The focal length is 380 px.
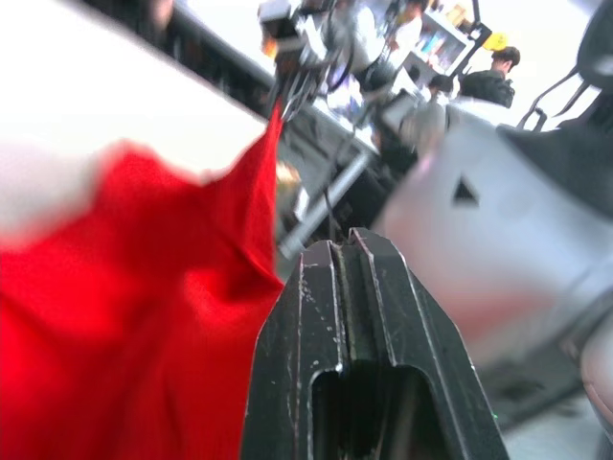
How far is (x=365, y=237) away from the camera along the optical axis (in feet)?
0.269

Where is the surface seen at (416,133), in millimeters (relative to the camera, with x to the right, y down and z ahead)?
(121, -106, 418)

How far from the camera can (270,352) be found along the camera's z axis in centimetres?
5.8

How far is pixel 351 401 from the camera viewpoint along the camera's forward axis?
6.0 cm

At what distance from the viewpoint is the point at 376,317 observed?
0.201ft

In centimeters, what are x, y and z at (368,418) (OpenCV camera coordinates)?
(1.0, 3.1, 6.1)

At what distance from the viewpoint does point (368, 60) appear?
0.420 meters

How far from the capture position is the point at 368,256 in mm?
72

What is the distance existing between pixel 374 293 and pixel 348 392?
0.016 meters

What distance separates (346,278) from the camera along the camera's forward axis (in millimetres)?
71

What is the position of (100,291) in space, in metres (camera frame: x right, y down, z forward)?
(-0.136, 0.041, 0.246)

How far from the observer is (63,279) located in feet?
0.786

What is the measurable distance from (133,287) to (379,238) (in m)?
0.231

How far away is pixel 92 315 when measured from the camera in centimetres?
22.4

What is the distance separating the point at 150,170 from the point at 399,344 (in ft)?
1.214
